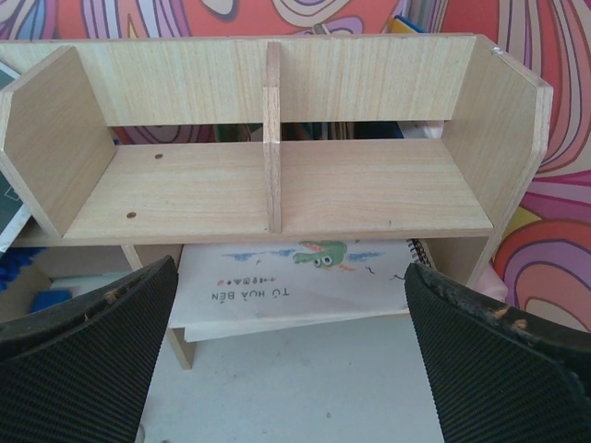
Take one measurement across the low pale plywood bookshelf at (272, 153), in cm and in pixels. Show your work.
Actual size ≈ 18.4 cm
Opposite edges: (270, 241), (277, 37)
Apparent size = √((277 − 270)² + (241 − 37)²) = 204 px
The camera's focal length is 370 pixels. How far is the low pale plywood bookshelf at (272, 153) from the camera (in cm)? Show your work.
Depth = focal length × actual size / apparent size = 370 × 18.4 / 204 = 33.4 cm
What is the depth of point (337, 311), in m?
0.384
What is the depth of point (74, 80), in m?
0.327
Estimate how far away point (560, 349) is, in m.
0.065
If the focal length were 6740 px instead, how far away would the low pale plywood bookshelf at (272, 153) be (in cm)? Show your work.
Depth = focal length × actual size / apparent size = 6740 × 18.4 / 204 = 607.9 cm
